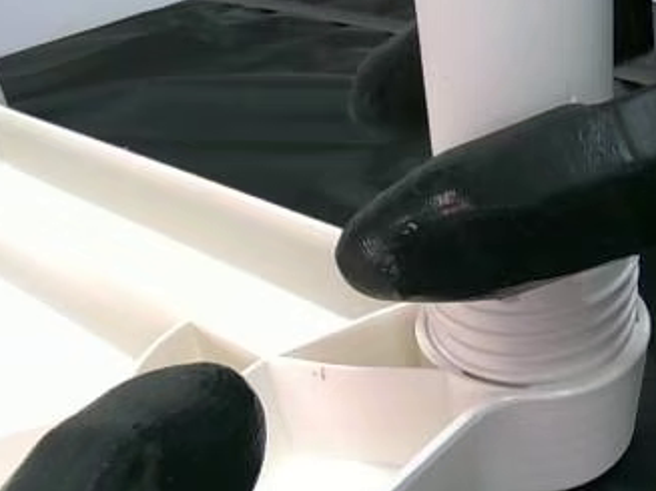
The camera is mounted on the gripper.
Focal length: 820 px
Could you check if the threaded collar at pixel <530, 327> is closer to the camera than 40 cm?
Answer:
yes
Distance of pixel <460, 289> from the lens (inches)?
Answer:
Roughly 4.9 in.
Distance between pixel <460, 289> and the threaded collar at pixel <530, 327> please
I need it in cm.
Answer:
I'd say 4.2 cm.
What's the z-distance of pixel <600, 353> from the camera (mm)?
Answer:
Pixel <600, 353> sits about 165 mm away.
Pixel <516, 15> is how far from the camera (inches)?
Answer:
5.1 in, roughly.
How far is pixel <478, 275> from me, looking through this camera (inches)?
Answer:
Close to 4.8 in.
